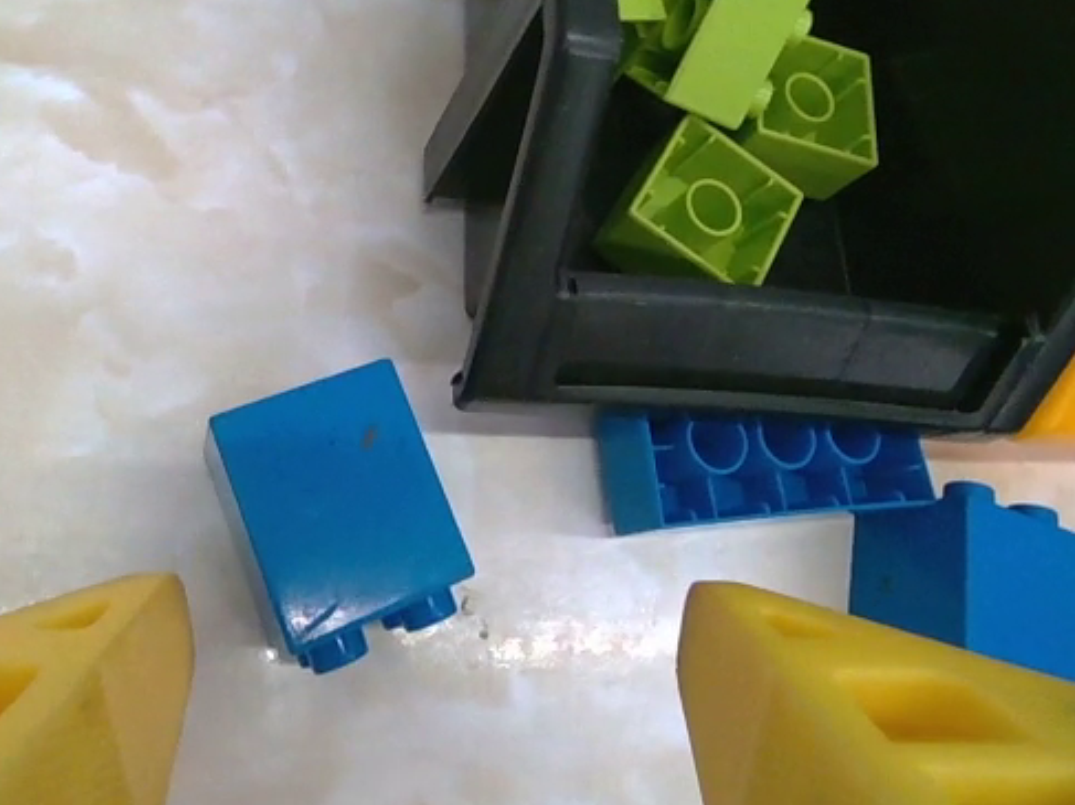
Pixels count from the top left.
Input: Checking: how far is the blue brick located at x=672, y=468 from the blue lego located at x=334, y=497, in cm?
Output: 7.2 cm
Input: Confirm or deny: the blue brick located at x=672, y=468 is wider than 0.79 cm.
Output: yes
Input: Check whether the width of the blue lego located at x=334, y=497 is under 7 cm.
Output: yes
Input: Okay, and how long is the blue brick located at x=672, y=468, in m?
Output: 0.067 m
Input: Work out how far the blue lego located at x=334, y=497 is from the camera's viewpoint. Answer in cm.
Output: 13.6 cm
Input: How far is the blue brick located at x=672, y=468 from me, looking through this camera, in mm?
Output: 171 mm
